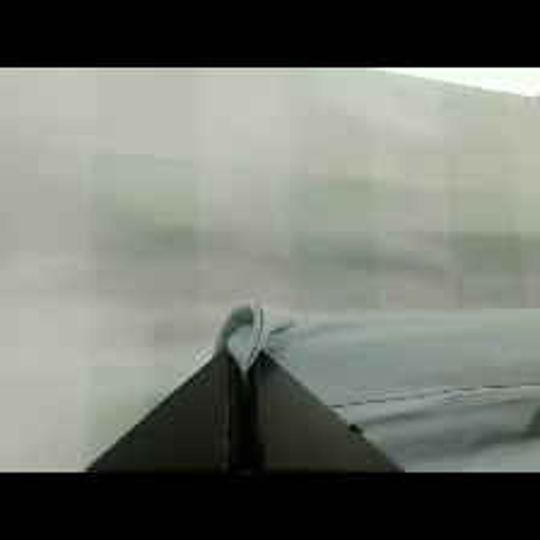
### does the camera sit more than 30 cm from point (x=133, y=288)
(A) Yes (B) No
B

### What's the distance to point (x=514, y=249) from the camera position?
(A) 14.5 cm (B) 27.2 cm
B

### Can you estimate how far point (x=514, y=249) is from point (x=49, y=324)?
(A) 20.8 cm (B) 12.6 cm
A

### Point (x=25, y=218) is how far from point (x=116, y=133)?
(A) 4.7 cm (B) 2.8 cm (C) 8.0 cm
A

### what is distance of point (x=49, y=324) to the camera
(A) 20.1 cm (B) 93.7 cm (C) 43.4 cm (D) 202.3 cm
A

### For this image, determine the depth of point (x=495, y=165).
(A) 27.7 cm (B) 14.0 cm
A

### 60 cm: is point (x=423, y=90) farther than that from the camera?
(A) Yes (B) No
B

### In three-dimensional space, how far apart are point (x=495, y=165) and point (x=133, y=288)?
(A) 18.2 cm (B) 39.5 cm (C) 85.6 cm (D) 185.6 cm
A

